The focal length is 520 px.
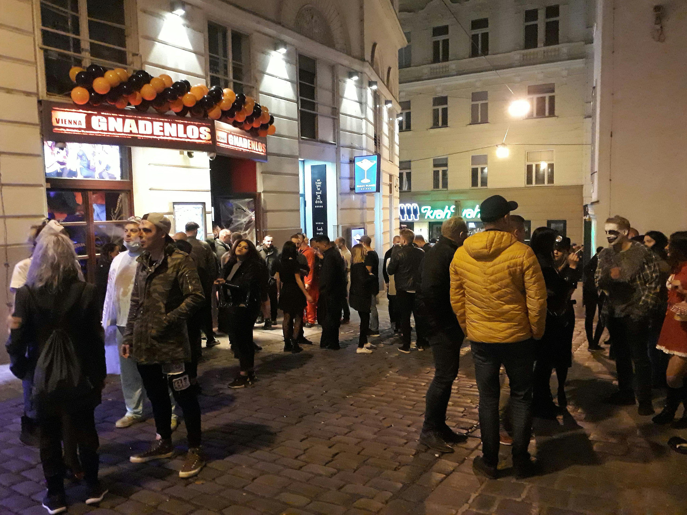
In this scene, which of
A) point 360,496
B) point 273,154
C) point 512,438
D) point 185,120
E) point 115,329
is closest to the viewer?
point 360,496

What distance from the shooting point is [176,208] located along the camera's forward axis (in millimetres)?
9953

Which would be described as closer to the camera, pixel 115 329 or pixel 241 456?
pixel 241 456

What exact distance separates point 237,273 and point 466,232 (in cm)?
284

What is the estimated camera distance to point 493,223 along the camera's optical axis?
3779 mm

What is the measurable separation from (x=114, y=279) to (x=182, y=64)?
6.60m

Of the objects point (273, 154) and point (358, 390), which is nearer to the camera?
point (358, 390)

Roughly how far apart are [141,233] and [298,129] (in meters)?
9.55

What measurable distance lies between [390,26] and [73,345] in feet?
61.1

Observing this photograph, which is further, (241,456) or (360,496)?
(241,456)

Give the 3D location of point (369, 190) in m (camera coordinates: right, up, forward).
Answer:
(0.75, 1.92, 15.05)

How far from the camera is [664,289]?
5.14 meters

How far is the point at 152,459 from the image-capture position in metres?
4.25

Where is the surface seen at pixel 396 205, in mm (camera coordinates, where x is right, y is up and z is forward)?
(2189, 2186, 21797)

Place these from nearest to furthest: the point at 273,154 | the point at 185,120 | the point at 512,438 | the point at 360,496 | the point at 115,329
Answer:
the point at 360,496 < the point at 512,438 < the point at 115,329 < the point at 185,120 < the point at 273,154

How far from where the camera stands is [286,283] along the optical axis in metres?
7.85

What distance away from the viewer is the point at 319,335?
9.33 metres

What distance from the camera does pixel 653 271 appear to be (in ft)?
16.6

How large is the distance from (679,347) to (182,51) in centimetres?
957

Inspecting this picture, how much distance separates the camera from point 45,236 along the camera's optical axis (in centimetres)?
343

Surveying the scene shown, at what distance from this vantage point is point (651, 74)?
35.4ft

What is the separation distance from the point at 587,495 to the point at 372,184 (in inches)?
476

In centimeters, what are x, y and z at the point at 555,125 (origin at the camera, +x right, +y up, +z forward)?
(1036, 645, 2556)
